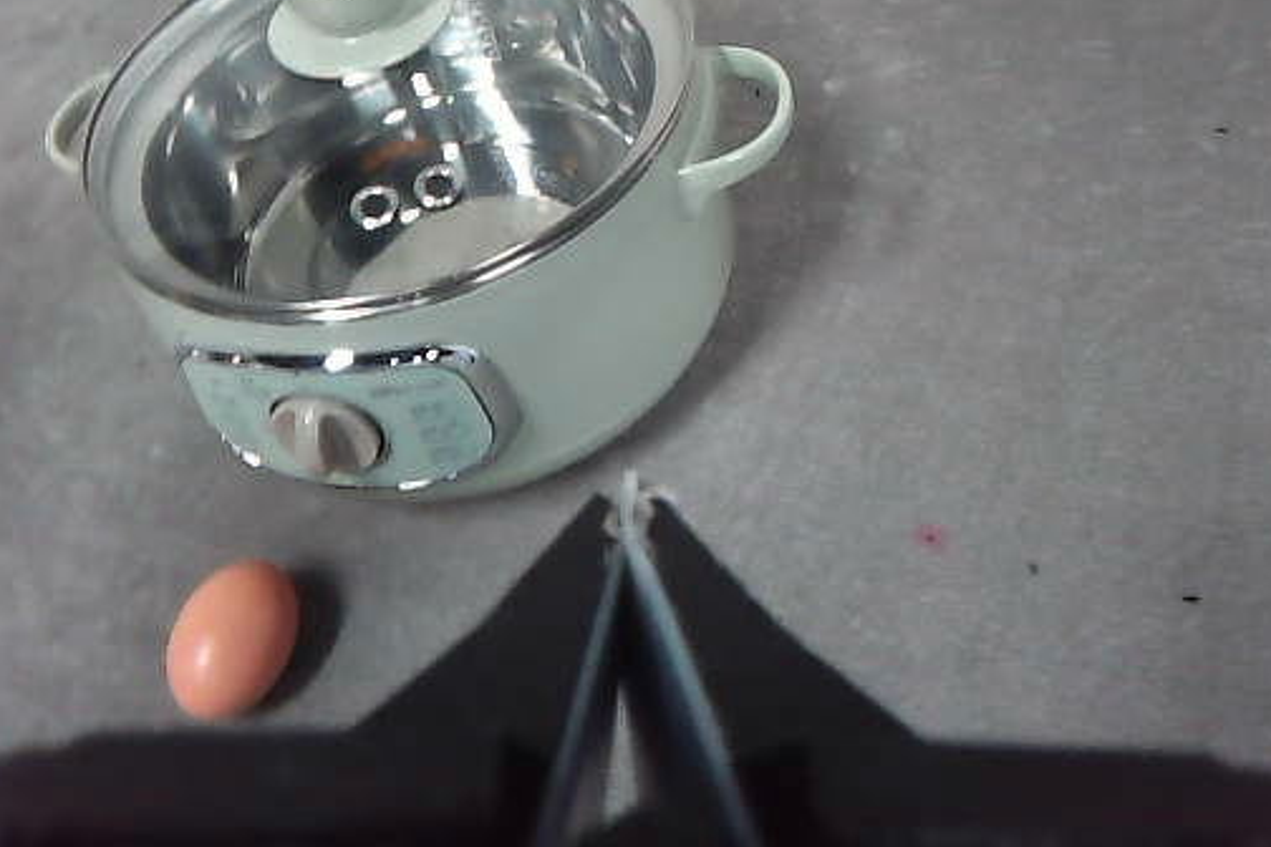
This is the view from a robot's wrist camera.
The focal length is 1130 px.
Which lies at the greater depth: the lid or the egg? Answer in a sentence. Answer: Of the lid and the egg, the one with the larger depth is the lid.
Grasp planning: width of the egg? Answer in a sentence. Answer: The egg is approximately 4.1 cm in width.
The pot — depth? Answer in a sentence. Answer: The scene depth at the pot is 53.3 cm.
